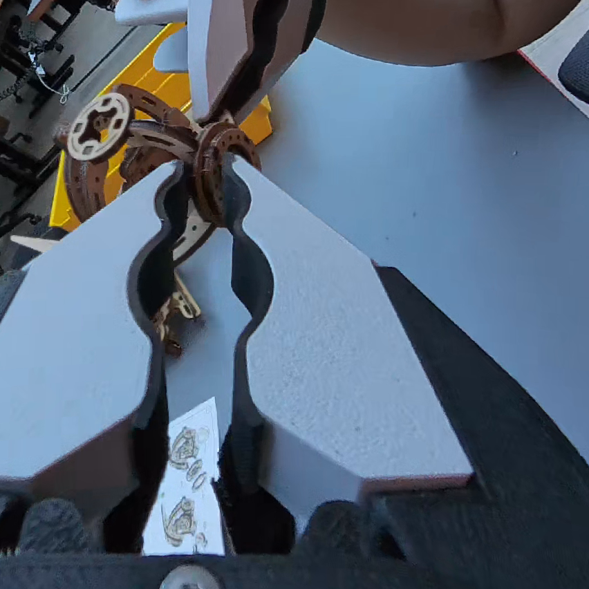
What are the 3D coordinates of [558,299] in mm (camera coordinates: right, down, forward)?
(150, -2, 360)

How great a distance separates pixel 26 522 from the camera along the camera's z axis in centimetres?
6.1

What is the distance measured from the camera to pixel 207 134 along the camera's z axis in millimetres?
140

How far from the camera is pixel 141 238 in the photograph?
3.91 inches

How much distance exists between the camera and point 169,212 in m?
0.113

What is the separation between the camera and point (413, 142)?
47.4 centimetres

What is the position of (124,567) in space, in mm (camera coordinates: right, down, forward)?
(-17, 25, 55)

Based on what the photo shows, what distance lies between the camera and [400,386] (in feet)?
0.263

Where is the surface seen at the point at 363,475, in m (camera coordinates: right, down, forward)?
(0.007, 0.020, 0.070)

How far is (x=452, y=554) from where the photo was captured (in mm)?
65

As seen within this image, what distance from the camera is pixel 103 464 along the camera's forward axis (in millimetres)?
70

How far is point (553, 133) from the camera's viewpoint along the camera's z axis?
40.1 cm
